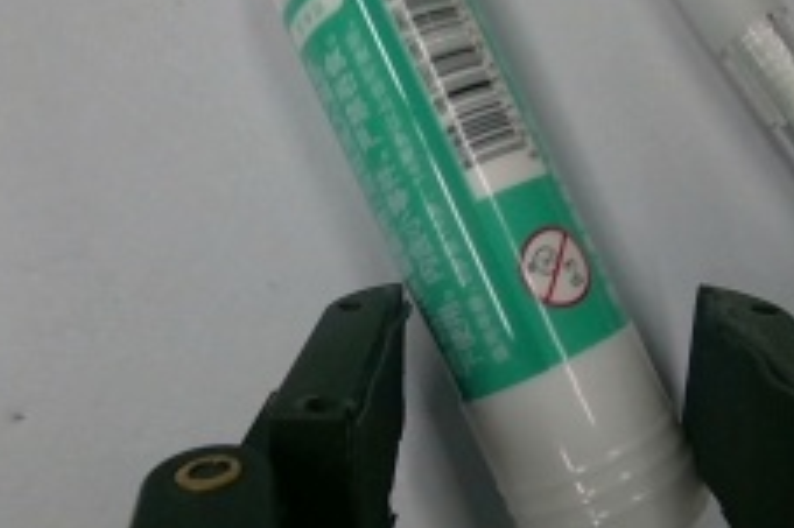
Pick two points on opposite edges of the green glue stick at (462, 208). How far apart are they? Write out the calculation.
Physical size ≈ 2.1 cm
Edge pixels: (394, 241), (549, 168)
Size in pixels = √((549 - 394)² + (241 - 168)²) = 171 px
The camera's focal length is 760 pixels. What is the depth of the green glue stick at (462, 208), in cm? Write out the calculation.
Depth = focal length × physical size / size in pixels = 760 × 2.1 / 171 = 9.3 cm
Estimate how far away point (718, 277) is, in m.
0.11
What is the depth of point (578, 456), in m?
0.09
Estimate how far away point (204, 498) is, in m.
0.06
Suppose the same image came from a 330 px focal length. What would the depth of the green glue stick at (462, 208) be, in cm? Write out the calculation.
Depth = focal length × physical size / size in pixels = 330 × 2.1 / 171 = 4.1 cm
